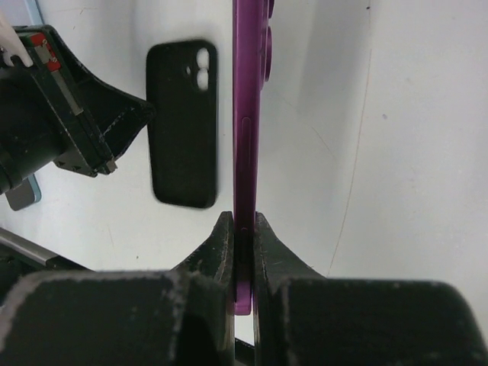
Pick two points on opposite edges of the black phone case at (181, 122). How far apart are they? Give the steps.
Real span: about 15.6 cm
Edge pixels: (181, 42), (181, 205)
Span in pixels = 205 - 42 = 163 px
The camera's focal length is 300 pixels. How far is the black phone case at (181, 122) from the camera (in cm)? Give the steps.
Depth = focal length * real span / span in pixels = 300 * 15.6 / 163 = 28.7 cm
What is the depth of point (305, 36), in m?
0.232
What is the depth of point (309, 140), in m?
0.243
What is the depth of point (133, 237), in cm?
34.6
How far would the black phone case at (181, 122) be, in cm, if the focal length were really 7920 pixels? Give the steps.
Depth = focal length * real span / span in pixels = 7920 * 15.6 / 163 = 758.0 cm
